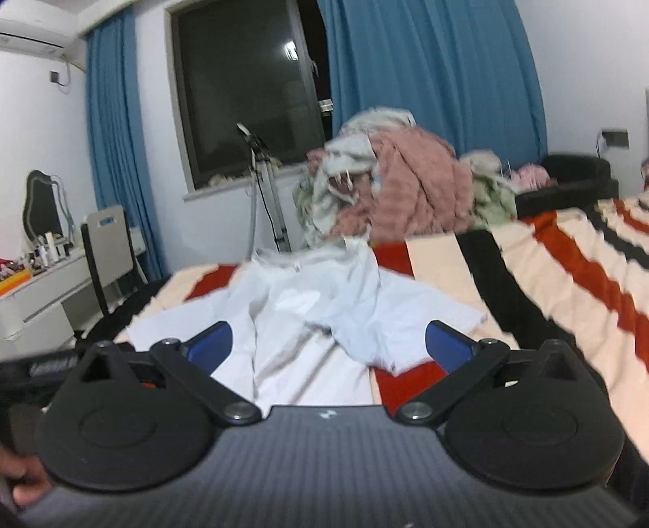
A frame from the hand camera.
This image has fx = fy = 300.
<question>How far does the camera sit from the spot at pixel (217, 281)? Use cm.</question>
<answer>67.9 cm</answer>
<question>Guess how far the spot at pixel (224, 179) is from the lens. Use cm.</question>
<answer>183.6 cm</answer>
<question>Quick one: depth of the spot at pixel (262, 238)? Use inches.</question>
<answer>68.1 in</answer>
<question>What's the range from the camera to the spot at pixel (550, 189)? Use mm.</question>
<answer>981 mm</answer>
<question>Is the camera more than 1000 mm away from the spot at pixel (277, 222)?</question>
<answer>yes</answer>
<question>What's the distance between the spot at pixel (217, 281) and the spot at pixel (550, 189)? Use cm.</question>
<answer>126.1 cm</answer>
